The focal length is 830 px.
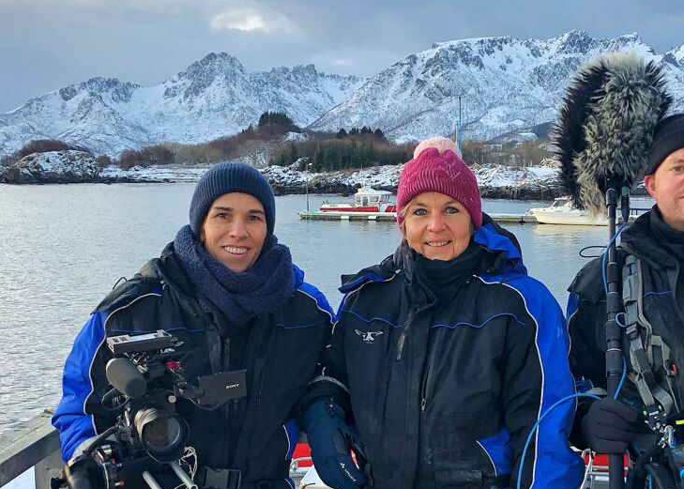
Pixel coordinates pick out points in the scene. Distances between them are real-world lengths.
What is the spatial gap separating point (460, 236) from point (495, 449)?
25.8 inches

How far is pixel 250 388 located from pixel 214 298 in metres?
0.30

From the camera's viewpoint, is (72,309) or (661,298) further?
(72,309)

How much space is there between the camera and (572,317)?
263 cm

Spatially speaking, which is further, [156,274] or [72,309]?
[72,309]

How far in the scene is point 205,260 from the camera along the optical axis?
2.67m

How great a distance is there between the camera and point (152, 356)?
7.52ft

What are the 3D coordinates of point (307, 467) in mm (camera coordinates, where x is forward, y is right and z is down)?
(8295, -335, 2221)

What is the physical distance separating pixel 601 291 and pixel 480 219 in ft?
1.48

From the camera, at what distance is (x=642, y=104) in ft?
9.16

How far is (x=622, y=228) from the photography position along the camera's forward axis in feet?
8.24

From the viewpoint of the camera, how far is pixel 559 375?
2353 mm

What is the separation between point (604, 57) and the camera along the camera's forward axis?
121 inches

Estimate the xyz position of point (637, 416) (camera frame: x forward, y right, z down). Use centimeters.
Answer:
(229, 85, 49)

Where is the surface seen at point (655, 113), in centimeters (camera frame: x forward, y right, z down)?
(279, 109, -46)

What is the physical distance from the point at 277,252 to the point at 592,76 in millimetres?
1355

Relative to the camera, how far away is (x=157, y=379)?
231 centimetres

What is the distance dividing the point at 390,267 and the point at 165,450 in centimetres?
86

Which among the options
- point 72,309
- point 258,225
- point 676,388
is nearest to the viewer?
point 676,388

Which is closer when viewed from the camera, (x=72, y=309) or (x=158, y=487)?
(x=158, y=487)

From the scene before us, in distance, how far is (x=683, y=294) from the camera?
93.1 inches

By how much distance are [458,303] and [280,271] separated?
0.59 meters

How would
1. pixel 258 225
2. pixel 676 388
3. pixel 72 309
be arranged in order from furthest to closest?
1. pixel 72 309
2. pixel 258 225
3. pixel 676 388
